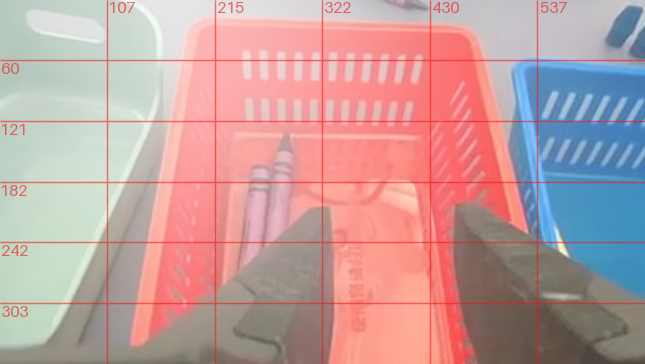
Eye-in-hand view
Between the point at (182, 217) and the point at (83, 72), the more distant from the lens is the point at (83, 72).
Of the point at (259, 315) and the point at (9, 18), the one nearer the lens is the point at (259, 315).
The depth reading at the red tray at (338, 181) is 24.0 centimetres.
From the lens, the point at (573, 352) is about 6.2 centimetres away.
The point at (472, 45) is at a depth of 21.0 centimetres.
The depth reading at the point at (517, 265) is 7.8 centimetres.
